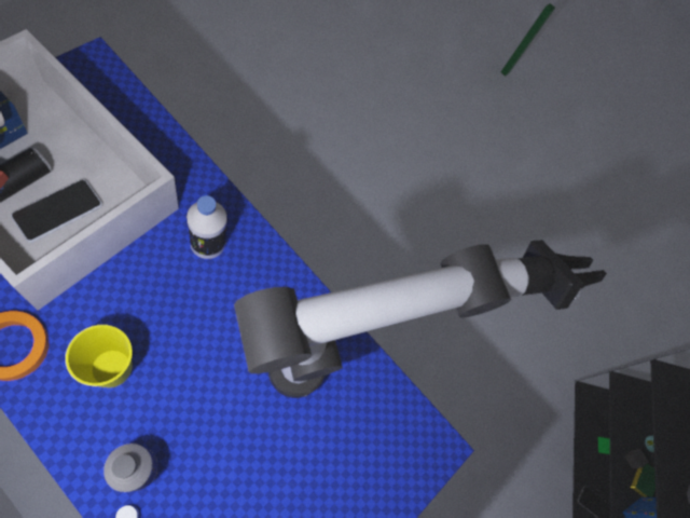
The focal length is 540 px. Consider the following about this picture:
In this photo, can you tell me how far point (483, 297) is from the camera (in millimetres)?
728

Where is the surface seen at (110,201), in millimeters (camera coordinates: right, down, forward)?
(-442, -109, 1014)

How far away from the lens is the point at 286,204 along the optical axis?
6.946 feet

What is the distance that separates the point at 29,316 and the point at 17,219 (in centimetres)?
18.7

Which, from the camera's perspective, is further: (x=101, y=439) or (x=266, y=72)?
(x=266, y=72)

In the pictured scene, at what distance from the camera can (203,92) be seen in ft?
7.32

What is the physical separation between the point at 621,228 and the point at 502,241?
0.61m

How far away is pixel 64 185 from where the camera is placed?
1.01 m

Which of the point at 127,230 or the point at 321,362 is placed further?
the point at 127,230

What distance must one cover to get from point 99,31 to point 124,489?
207.4 centimetres

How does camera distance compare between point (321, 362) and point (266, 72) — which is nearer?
point (321, 362)

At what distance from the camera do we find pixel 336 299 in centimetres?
65.9

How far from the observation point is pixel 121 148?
3.278ft

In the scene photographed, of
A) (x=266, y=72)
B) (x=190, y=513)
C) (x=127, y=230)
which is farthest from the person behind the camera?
(x=266, y=72)

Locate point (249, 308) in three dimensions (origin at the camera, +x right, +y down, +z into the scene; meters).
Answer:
(-0.110, 0.056, 0.617)

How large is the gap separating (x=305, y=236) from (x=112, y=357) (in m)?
1.22

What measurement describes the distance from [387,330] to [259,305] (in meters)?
1.43

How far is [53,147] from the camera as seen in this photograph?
1031 mm

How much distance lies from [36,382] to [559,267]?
2.769 feet

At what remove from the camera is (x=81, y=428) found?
863mm

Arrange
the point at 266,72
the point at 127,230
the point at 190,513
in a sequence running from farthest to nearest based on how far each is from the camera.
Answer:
1. the point at 266,72
2. the point at 127,230
3. the point at 190,513

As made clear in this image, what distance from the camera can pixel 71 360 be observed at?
0.81 meters

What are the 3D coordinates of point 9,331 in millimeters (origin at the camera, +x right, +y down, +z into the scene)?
(-559, 121, 894)
